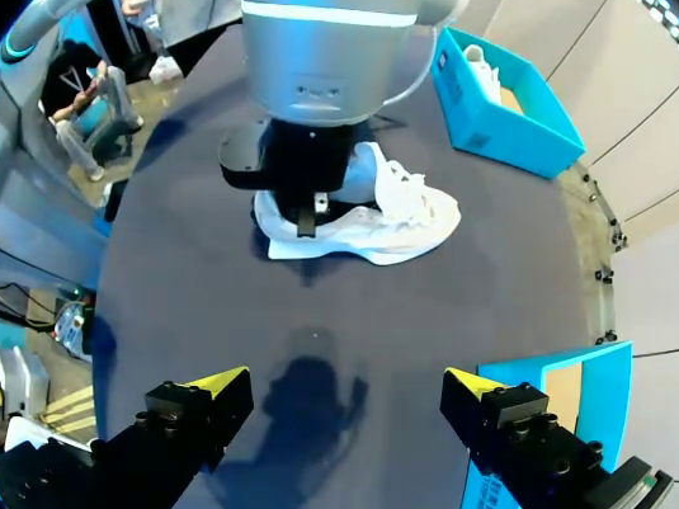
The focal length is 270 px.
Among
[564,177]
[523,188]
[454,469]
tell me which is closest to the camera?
[454,469]

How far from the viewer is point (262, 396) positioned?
309 millimetres

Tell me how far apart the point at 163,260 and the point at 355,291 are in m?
0.305

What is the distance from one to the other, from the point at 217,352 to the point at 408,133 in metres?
0.500

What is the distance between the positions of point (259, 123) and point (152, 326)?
323 mm

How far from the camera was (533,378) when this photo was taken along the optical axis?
21.8 cm

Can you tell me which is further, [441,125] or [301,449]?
[441,125]

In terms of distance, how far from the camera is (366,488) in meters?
0.272

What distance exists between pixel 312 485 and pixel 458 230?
45.8 centimetres

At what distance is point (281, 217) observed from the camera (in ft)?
0.984

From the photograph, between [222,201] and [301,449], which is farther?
[222,201]

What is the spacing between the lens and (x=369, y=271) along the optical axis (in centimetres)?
37.8

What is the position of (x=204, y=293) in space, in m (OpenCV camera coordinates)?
(-0.194, 0.053, 0.347)

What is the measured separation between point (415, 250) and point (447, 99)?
0.397 meters

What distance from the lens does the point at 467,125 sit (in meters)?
0.417

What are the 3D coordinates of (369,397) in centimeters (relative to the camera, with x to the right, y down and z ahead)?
(4.0, 19.1, 32.0)

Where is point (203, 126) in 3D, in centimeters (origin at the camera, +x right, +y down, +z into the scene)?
(-27.5, -26.5, 44.9)

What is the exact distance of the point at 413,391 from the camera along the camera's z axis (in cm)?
32.6

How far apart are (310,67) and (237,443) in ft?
1.357

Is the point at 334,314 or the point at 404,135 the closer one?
the point at 334,314

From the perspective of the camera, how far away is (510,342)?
14.12 inches

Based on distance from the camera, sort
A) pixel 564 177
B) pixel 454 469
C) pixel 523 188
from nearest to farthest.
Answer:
pixel 454 469 → pixel 523 188 → pixel 564 177

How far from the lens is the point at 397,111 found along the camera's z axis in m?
0.498
